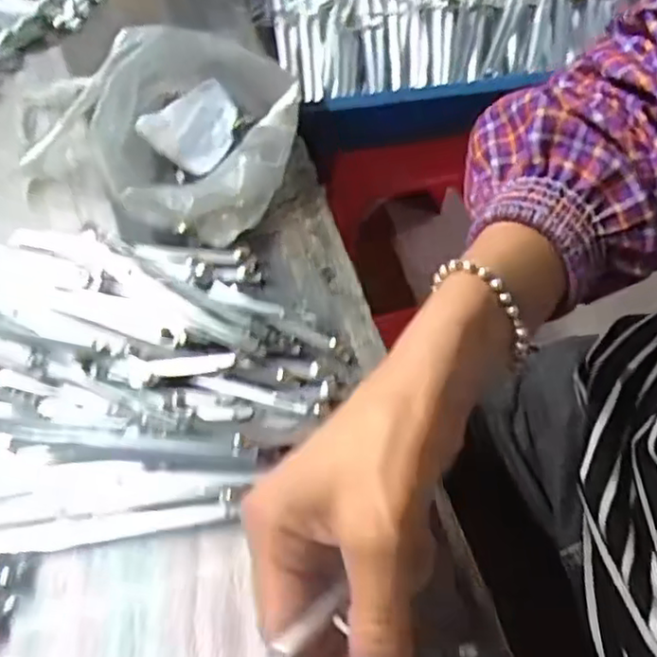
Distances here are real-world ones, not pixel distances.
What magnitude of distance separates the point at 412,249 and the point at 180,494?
0.861 m

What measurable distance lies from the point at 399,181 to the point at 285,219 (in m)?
0.335

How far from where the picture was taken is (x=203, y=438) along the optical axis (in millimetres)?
323

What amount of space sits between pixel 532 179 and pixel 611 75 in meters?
0.062

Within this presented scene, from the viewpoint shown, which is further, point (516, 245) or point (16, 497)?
point (16, 497)

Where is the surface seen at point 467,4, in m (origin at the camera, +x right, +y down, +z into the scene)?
(0.122, -0.286, 0.592)

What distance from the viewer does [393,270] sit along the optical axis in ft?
3.641

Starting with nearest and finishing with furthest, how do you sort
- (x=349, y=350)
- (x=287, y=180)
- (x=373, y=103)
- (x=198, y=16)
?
(x=349, y=350)
(x=287, y=180)
(x=198, y=16)
(x=373, y=103)

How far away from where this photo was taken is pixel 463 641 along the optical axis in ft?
0.982

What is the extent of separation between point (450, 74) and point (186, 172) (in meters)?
0.363

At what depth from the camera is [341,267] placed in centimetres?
39.3

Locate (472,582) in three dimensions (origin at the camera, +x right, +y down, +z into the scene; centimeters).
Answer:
(6.7, 11.9, 31.3)

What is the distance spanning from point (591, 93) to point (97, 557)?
1.034 feet

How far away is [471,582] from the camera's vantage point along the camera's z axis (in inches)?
12.33

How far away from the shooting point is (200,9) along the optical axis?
515 millimetres

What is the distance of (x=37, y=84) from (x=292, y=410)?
296 mm

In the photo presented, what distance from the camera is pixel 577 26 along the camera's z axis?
2.088 feet

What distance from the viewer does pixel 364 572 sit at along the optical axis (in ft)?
0.710

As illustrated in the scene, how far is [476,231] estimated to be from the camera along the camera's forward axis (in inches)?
12.01

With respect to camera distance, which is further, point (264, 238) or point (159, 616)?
point (264, 238)

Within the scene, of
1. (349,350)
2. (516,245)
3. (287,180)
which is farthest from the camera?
(287,180)

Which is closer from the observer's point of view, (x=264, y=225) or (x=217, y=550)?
(x=217, y=550)

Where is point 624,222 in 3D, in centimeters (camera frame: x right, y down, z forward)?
(13.1, -4.7, 29.6)
